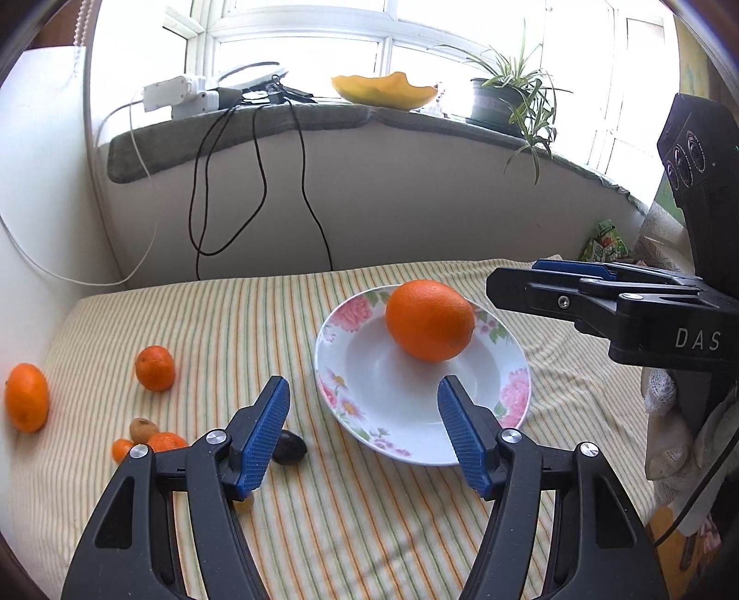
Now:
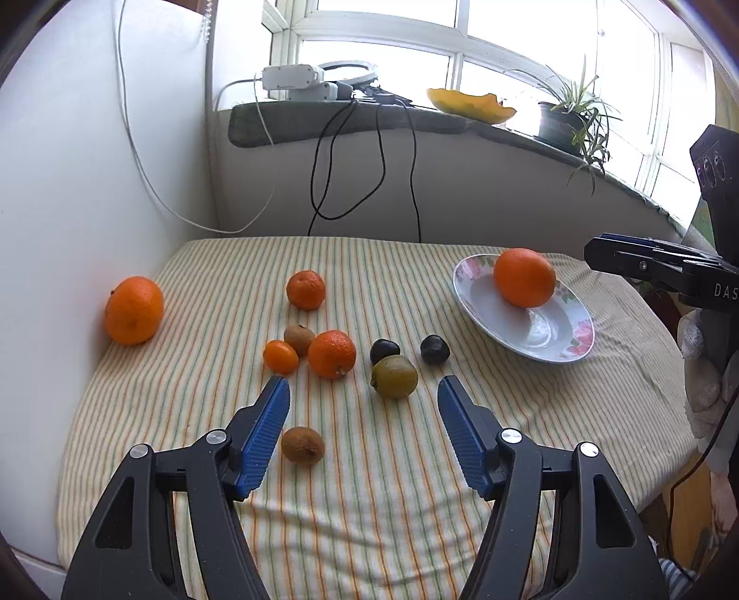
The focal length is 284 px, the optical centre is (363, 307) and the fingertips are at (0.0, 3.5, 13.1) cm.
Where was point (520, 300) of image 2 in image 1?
[423, 354]
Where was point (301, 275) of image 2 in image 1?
[143, 355]
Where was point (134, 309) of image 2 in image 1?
[21, 402]
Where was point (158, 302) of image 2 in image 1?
[42, 390]
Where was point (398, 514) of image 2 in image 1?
out of view
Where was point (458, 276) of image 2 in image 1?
[328, 333]
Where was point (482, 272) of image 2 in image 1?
[373, 315]
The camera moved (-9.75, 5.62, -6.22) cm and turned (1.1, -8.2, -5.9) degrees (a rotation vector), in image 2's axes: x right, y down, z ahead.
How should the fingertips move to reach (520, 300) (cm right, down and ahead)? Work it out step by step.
Same point in image 1: (423, 354)
Lens distortion: significant, but it mostly cancels in the depth
Corrected for the turn = (423, 354) rotated by (-1.1, 8.2, 5.9) degrees = (462, 370)
Disparity in y = 370 - 300 = 70 px
Pixels from centre = 370 - 307 = 63 px
Depth = (focal length * move down - pixels from centre * move ahead) / disparity = (284 * 5.62 - 63 * (-6.22)) / 70 = (1596.08 - (-391.86)) / 70 = 1987.94 / 70 = 28.4 cm
Right of the camera: about 17.5 cm
Down from the camera: about -0.7 cm
Offset = (right, down, depth) - fingertips = (17.5, -0.7, 28.4) - (0.0, 3.5, 13.1) = (17.5, -4.2, 15.3) cm
Between the fingers? no
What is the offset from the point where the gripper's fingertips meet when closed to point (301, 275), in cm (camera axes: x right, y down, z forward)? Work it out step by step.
Same point in image 1: (143, 355)
Lens distortion: too large to triangulate
Depth by eye: about 26.6 cm
Right of the camera = (x - centre x) * depth / focal length = (301 - 363) * 26.6 / 284 = -5.8 cm
Down from the camera = (y - centre y) * depth / focal length = (275 - 307) * 26.6 / 284 = -3.0 cm
Offset = (right, down, depth) - fingertips = (-5.8, -3.0, 26.6) - (0.0, 3.5, 13.1) = (-5.8, -6.5, 13.5) cm
Between the fingers? no
